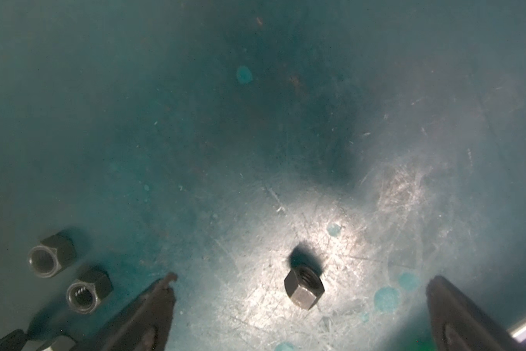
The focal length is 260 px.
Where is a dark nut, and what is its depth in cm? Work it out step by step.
Pixel: (304, 288)
Opposite edges: (290, 298), (315, 274)
Span in pixels = √((315 − 290)² + (298 − 274)²) = 35 px
Real span ≈ 2.0 cm
Depth = focal length × real span / span in pixels = 260 × 2.0 / 35 = 14.9 cm
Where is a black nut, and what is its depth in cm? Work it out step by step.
Pixel: (87, 291)
Opposite edges: (77, 279), (100, 303)
Span in pixels = √((100 − 77)² + (303 − 279)²) = 33 px
Real span ≈ 2.1 cm
Depth = focal length × real span / span in pixels = 260 × 2.1 / 33 = 16.5 cm
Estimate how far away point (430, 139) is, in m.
0.152
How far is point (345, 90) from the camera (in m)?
0.151
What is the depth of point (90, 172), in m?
0.167
